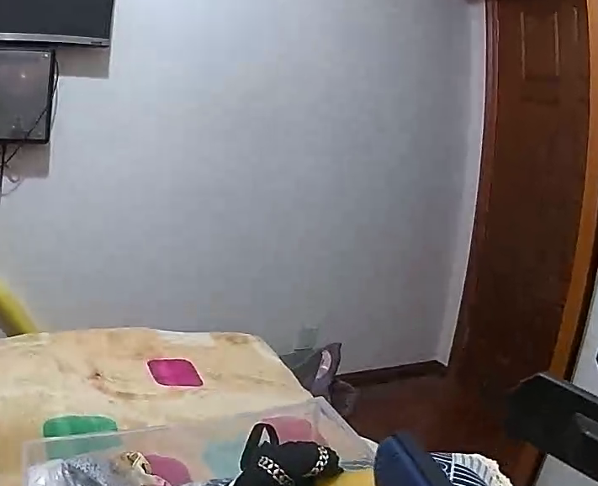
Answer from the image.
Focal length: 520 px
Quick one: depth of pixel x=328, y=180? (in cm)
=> 202.4
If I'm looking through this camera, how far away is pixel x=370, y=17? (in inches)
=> 79.3
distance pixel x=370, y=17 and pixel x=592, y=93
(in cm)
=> 106.5
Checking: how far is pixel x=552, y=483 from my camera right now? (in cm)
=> 133.1
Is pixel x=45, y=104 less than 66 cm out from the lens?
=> no
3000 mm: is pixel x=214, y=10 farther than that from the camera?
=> no
